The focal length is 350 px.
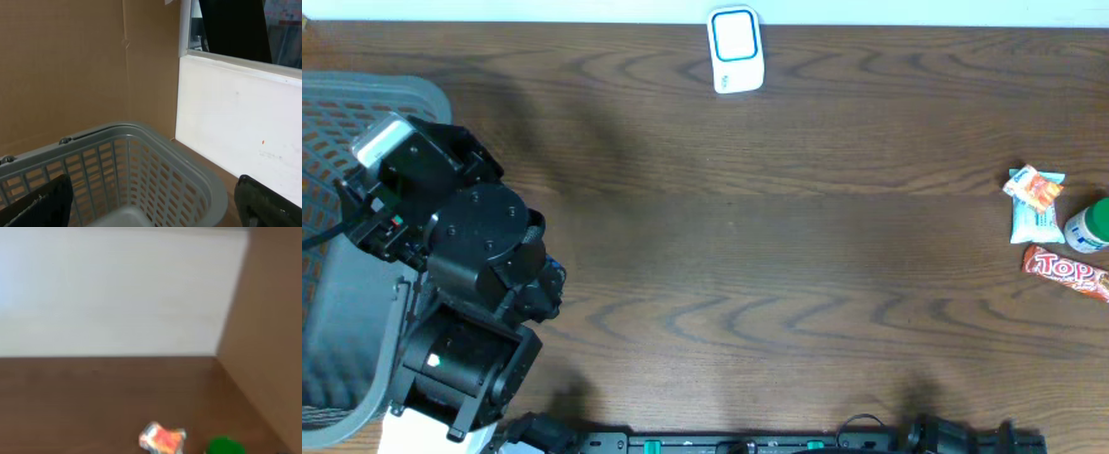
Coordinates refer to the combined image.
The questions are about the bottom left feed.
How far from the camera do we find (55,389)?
0.829 meters

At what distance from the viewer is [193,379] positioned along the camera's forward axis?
0.978 m

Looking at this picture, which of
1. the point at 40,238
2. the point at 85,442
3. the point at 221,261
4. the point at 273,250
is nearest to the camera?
the point at 85,442

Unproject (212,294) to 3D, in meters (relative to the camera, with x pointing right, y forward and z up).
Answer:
(0.161, 1.009, 0.123)

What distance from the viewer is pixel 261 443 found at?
81.1cm

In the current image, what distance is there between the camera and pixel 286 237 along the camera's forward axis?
0.844 m

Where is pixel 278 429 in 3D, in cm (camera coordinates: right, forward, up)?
(29.0, 87.1, -20.7)

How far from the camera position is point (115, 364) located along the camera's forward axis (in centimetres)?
96.9

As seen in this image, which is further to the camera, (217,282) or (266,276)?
(217,282)

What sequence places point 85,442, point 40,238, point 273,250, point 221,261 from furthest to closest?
point 221,261, point 273,250, point 40,238, point 85,442

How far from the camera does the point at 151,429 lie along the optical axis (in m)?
0.696

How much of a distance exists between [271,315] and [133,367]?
0.360m

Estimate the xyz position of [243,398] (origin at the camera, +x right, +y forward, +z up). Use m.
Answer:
(0.228, 0.947, -0.148)

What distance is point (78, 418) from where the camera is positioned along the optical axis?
76.1 centimetres

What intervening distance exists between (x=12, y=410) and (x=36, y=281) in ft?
1.010

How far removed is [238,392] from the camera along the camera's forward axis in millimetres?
963

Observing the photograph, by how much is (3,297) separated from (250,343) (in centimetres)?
63.4

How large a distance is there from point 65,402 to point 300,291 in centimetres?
56.3

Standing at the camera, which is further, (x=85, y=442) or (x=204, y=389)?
(x=204, y=389)

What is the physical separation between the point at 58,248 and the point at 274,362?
567 mm

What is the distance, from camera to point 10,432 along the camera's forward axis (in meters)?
0.681

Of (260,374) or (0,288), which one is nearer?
(0,288)

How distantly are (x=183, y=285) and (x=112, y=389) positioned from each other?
33.1 cm
